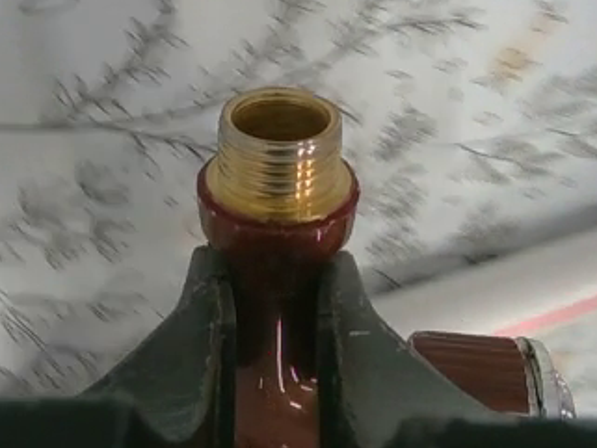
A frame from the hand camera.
more distant of point (265,25) / point (445,145) ... Point (445,145).
point (118,352) camera depth ... 21 cm.
point (573,36) depth from viewpoint ... 20 cm.
point (125,205) → point (265,25) length ... 6 cm.
point (125,205) camera range ... 18 cm.
camera-to-point (278,242) distance ... 11 cm.
point (278,242) ↔ point (573,36) distance ... 13 cm.
direct distance point (445,145)–point (118,352) ... 11 cm.
